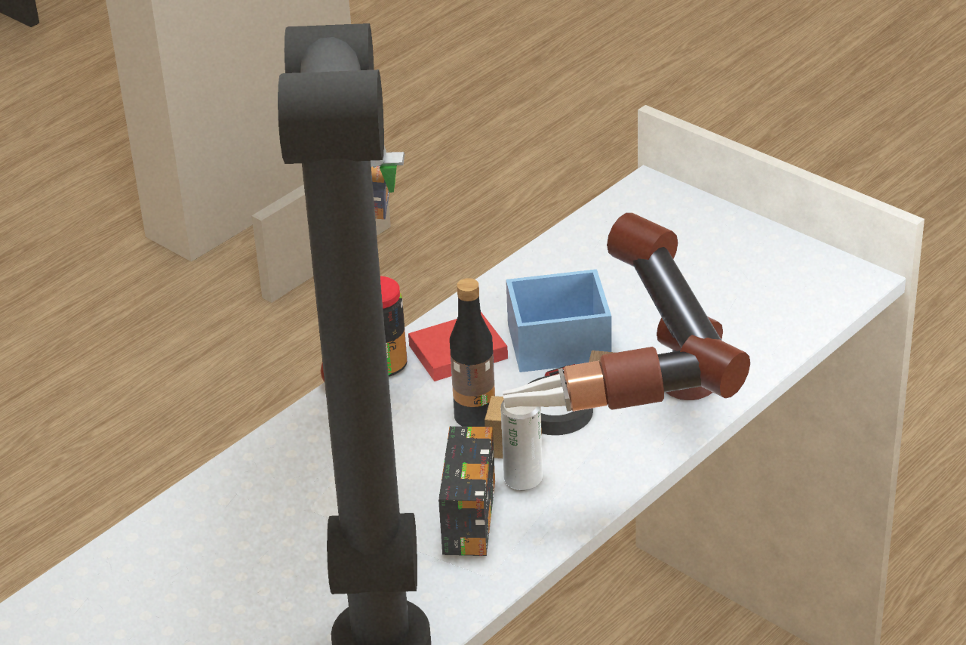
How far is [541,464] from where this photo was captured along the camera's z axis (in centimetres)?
284.1

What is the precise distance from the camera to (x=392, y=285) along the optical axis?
3.00 meters

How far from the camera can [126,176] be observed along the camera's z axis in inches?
202.99

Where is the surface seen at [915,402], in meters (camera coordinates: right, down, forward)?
(0.901, 0.166, 4.336)

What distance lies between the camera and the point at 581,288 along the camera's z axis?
3.12m

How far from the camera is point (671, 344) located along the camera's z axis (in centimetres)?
295.6

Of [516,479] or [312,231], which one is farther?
[516,479]

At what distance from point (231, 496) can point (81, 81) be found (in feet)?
9.54

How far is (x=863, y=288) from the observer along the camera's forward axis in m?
3.19

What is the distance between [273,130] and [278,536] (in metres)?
2.23

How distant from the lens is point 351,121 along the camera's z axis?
2133 mm

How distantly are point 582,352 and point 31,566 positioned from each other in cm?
149.2

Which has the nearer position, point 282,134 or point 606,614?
point 282,134

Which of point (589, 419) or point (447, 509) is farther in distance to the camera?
point (589, 419)

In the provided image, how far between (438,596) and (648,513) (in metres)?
1.31

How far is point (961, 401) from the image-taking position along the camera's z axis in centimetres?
433.2

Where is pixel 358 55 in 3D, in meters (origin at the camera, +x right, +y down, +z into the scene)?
(-0.151, -0.324, 2.533)

